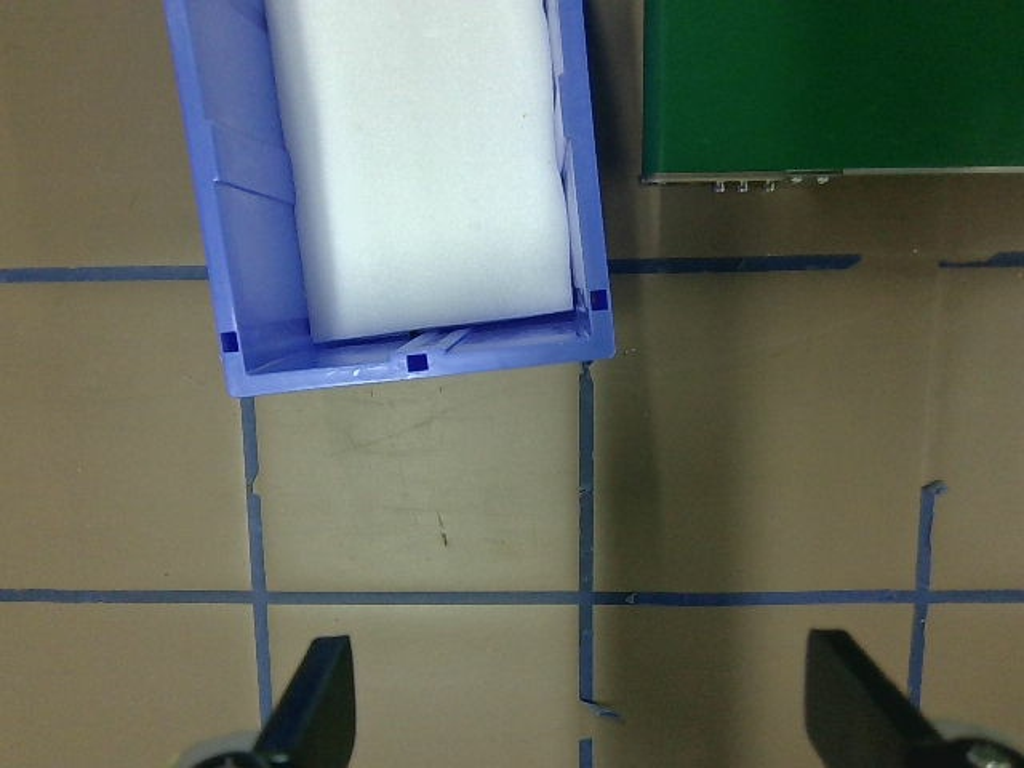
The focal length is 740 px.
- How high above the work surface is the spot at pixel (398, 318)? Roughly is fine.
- Its height is 37 mm.
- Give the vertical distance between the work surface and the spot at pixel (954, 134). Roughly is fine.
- Its height is 69 mm.
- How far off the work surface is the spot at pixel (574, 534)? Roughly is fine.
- It's 0 mm up.
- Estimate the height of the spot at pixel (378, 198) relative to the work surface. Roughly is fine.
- It's 38 mm up.
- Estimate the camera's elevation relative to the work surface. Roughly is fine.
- The camera is at 509 mm.
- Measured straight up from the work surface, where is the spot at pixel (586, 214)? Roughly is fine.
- It's 138 mm up.
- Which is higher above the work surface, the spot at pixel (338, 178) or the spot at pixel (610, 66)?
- The spot at pixel (338, 178) is higher.
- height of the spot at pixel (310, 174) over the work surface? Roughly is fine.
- Its height is 39 mm.
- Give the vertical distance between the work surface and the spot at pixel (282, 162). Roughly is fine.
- Its height is 52 mm.
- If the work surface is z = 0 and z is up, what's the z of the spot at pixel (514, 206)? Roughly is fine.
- It's 35 mm up.
